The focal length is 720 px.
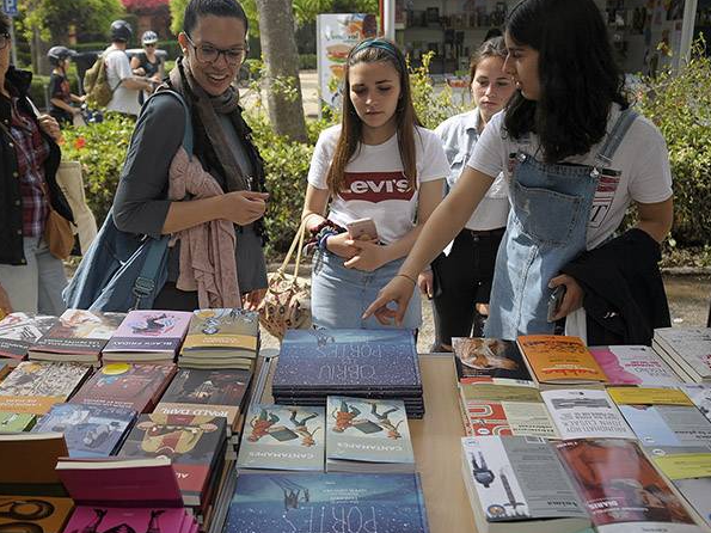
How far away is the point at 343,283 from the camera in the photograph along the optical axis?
2547mm

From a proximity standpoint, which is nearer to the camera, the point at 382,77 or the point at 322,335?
the point at 322,335

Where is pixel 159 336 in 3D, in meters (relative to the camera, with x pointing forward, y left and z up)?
(1.91, 0.52, -0.19)

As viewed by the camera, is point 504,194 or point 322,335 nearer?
point 322,335

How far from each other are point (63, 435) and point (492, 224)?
1.93 m

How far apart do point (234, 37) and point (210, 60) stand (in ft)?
0.33

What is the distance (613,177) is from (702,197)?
352 cm

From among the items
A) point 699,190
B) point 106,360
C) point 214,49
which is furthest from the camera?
point 699,190

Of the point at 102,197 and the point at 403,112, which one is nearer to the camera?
the point at 403,112

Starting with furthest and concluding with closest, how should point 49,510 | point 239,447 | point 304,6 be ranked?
point 304,6 > point 239,447 > point 49,510

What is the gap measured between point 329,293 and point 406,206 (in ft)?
1.36

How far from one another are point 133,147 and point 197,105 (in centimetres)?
24

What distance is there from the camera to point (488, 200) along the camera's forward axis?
2.85m

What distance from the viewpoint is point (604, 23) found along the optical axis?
1951 millimetres

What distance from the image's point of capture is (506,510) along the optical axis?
1302 mm

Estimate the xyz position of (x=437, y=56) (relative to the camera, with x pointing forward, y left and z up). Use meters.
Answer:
(12.77, -1.43, 3.66)

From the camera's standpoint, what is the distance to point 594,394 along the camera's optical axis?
1.71 meters

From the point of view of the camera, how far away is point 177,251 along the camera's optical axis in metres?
2.33

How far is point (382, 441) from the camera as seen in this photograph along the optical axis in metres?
1.56

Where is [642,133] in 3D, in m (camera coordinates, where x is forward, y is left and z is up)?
(2.00, -0.77, 0.36)

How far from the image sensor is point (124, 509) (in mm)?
1242

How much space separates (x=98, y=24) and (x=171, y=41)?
6.23 metres

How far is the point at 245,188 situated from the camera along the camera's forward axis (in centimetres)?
238
